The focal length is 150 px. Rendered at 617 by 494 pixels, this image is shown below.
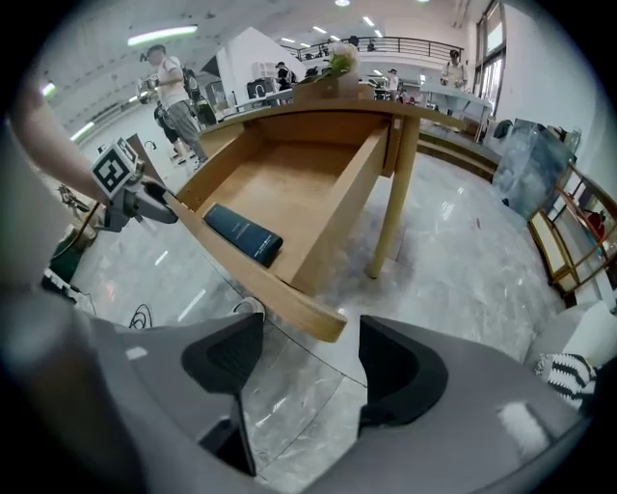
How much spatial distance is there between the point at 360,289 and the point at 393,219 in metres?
0.240

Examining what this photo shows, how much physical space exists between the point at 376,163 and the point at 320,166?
10.7 centimetres

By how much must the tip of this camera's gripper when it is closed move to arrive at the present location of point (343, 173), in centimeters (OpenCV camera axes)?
(4.0, -12.4, 3.0)

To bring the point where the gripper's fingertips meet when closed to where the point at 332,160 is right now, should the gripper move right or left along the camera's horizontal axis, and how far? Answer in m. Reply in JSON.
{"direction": "right", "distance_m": 0.046}

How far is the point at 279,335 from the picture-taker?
1.197ft

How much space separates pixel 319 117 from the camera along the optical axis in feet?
0.794

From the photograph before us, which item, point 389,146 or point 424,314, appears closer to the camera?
point 389,146

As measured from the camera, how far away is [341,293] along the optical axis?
432 millimetres

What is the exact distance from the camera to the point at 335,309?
15.96 inches

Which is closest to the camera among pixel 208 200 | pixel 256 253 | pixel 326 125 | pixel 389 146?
pixel 256 253

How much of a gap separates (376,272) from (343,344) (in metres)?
0.233

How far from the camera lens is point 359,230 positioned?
1.927ft

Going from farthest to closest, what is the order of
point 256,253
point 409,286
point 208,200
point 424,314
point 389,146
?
point 409,286
point 424,314
point 208,200
point 389,146
point 256,253

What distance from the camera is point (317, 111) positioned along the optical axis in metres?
0.233

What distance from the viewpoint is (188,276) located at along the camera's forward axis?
1.673 feet

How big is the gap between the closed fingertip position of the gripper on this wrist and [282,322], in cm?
34.0

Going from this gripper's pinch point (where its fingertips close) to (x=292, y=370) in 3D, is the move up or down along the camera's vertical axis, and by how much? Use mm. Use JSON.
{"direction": "down", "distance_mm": 279}

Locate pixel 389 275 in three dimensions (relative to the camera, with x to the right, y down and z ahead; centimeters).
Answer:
(26.5, 10.8, 45.0)

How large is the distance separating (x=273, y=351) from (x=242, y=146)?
0.551 metres

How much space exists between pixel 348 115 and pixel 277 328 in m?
0.532

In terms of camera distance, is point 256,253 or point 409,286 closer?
point 256,253

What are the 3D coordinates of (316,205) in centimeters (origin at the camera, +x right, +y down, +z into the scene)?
(0.8, -5.5, 20.8)

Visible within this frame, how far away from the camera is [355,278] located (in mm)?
459

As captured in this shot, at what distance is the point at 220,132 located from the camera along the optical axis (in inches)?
13.87

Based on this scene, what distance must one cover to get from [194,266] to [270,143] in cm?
58.6

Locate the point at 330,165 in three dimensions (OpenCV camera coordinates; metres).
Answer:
(0.034, -0.142, 0.246)

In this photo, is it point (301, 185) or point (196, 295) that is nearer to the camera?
point (301, 185)
